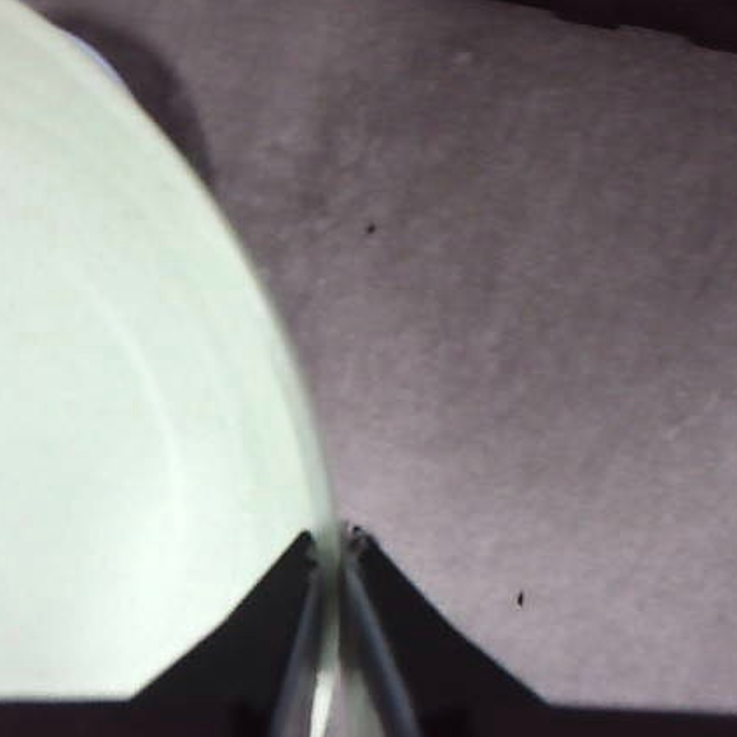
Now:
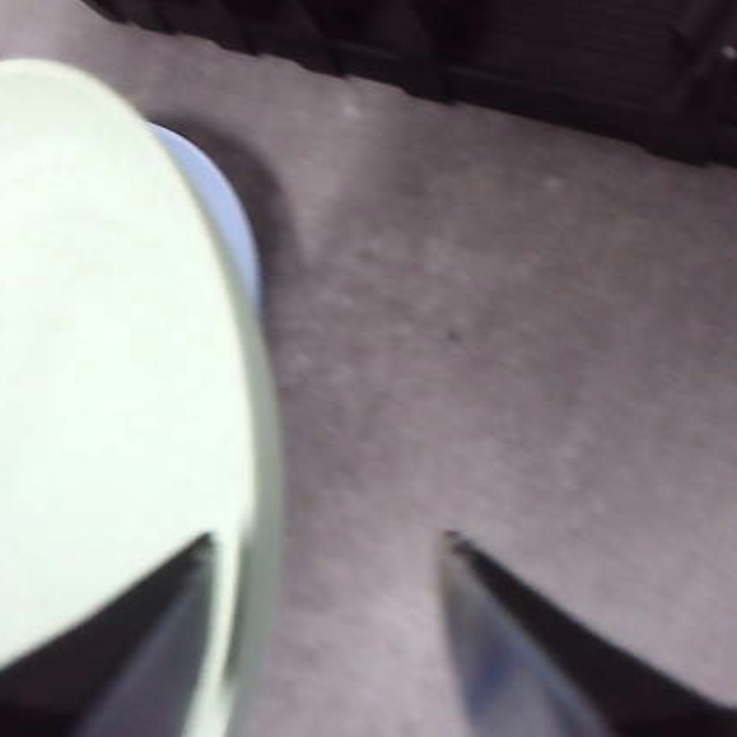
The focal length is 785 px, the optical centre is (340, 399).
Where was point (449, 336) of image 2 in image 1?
[367, 228]
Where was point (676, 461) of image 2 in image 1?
[597, 338]
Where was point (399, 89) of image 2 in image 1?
out of view
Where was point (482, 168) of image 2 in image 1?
[390, 46]
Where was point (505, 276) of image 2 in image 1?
[419, 161]
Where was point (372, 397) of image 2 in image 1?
[293, 298]
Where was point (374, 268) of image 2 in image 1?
[285, 162]
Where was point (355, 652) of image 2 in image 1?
hidden
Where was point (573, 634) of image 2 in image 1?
on the gripper
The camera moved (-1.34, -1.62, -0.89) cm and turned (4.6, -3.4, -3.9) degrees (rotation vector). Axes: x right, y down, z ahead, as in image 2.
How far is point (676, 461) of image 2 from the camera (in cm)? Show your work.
Same point in image 1: (597, 338)
Lens distortion: small
Corrected for the turn = (597, 338) rotated by (-4.6, 3.4, 3.9) degrees = (651, 420)
Disparity in y = 420 - 461 = -41 px
Pixels from centre = 420 - 399 = 21 px
Depth = (focal length * move down - pixels from centre * move ahead) / disparity = (785 * (-1.62) - 21 * (-0.89)) / (-41) = (-1271.7 - (-18.69)) / (-41) = -1253.01 / (-41) = 30.6 cm
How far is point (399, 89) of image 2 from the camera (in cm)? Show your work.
Same point in image 1: out of view, so can't triangulate
Depth by eye ~ 37.1 cm
